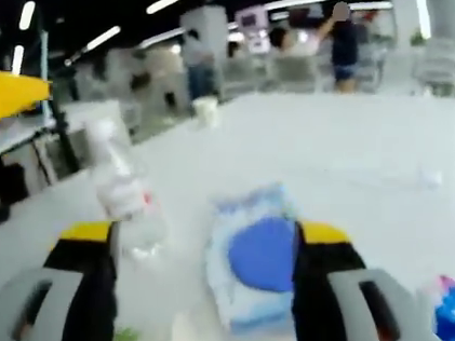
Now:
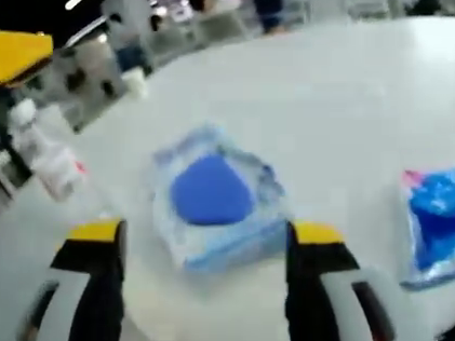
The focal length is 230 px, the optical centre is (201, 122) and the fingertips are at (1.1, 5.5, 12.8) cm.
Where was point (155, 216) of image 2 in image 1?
[209, 265]
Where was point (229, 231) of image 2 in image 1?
[278, 301]
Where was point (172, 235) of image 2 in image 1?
[223, 291]
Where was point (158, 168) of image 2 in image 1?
[219, 216]
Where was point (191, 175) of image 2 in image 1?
[252, 234]
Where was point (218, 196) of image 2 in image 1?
[275, 264]
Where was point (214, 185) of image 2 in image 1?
[271, 249]
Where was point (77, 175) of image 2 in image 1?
[140, 206]
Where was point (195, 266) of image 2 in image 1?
[241, 329]
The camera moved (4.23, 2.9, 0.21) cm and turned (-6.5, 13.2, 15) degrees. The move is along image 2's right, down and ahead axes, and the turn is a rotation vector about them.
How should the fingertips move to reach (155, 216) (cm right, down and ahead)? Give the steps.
Same point in image 1: (209, 265)
Lens distortion: too large to triangulate
Estimated depth ≈ 22.1 cm
Right of the camera ≈ -4.8 cm
Down from the camera ≈ 9.8 cm
From the fingertips = (right, down, depth) - fingertips = (-4.8, 9.8, 22.1) - (1.1, 5.5, 12.8) = (-5.9, 4.3, 9.3) cm
Between the fingers? no
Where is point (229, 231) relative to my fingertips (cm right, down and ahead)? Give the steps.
Same point in image 1: (278, 301)
Lens distortion: too large to triangulate
Estimated depth ≈ 18.1 cm
Right of the camera ≈ 2.4 cm
Down from the camera ≈ 9.4 cm
From the fingertips = (right, down, depth) - fingertips = (2.4, 9.4, 18.1) - (1.1, 5.5, 12.8) = (1.3, 3.9, 5.3) cm
Between the fingers? no
